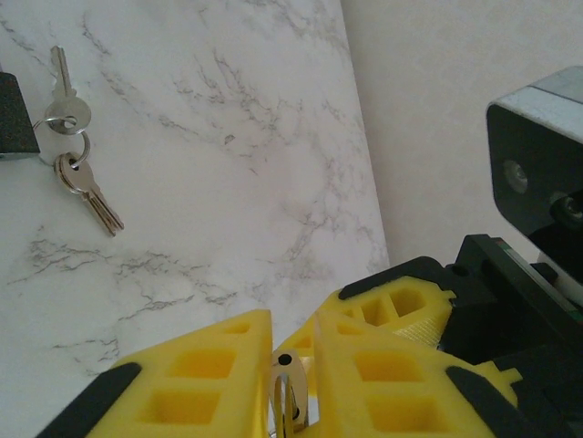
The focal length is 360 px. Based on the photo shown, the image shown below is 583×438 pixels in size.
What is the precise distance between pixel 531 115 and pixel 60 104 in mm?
164

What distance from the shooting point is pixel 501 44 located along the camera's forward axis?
22.08 inches

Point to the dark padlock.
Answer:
(13, 119)

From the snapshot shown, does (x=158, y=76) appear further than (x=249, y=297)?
No

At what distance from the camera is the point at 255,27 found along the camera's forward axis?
311 mm

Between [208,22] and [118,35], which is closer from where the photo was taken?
[118,35]

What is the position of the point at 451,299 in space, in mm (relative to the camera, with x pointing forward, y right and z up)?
(116, 52, -27)

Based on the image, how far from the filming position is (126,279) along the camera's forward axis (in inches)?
6.35

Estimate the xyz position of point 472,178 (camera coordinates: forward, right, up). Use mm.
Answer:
(607, 311, 67)

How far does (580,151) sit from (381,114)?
610mm

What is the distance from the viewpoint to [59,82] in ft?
0.480

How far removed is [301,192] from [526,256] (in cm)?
46.1

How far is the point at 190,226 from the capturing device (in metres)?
0.204

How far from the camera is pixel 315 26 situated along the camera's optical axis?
46.5cm

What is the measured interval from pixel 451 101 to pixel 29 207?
2.067 ft

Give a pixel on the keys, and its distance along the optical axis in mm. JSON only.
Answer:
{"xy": [80, 171], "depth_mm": 147}

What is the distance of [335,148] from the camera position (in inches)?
18.08

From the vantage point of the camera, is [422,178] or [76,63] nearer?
[76,63]

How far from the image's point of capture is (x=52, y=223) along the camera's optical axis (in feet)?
0.447
